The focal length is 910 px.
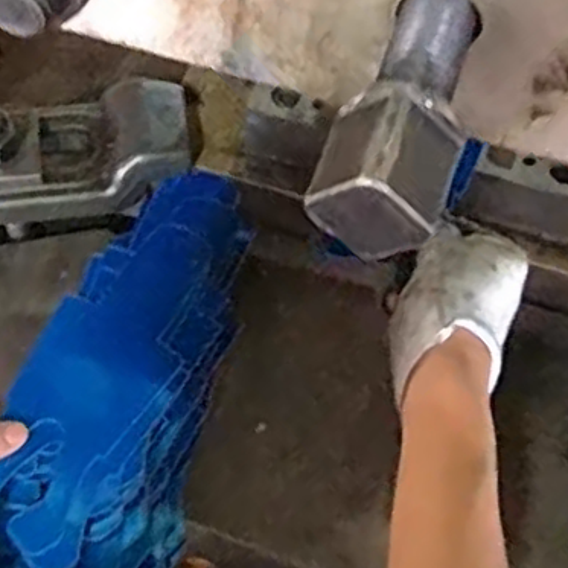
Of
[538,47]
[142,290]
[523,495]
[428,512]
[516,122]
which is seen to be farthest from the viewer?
[523,495]

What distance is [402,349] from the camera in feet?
1.359

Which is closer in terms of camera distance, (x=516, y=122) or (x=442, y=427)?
(x=516, y=122)

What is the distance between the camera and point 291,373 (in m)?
0.569

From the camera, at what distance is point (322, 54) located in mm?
316

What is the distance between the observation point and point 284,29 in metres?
0.311

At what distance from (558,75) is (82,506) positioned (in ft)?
0.962

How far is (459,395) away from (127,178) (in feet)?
0.796

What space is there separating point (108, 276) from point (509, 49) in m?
0.276

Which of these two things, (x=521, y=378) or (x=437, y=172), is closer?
(x=437, y=172)

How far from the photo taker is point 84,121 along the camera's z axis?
1.801 feet

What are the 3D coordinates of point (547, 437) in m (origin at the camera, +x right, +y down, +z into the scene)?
(0.157, 0.092, 0.567)

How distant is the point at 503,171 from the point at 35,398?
0.918ft

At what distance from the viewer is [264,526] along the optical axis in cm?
54.2

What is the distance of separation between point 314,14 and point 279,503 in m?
0.328

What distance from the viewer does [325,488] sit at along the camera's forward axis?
0.545 meters

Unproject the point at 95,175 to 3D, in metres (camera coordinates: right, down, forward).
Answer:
(-0.113, -0.065, 0.533)

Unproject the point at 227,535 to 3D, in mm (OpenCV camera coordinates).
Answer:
(-34, 147, 536)

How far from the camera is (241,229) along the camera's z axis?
525 mm

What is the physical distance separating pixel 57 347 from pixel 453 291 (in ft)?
0.675

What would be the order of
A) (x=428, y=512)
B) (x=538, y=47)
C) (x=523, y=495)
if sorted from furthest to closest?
(x=523, y=495) > (x=428, y=512) > (x=538, y=47)

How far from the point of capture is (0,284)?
22.99 inches

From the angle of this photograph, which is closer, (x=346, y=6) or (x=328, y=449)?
(x=346, y=6)
